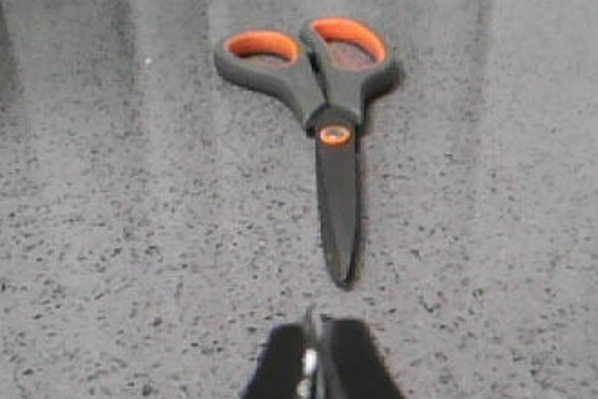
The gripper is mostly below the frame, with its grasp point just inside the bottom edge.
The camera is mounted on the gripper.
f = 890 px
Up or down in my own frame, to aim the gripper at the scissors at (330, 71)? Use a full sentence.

In the gripper frame, the vertical direction toward the scissors at (330, 71) is down.

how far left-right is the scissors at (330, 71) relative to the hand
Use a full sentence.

Relative to the jaws, the side-to-side position of the scissors at (330, 71) is 0.8 centimetres right.

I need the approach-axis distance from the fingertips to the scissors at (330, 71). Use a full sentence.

The forward offset of the scissors at (330, 71) from the gripper's fingertips along the gripper's pointing direction is 26.0 centimetres.

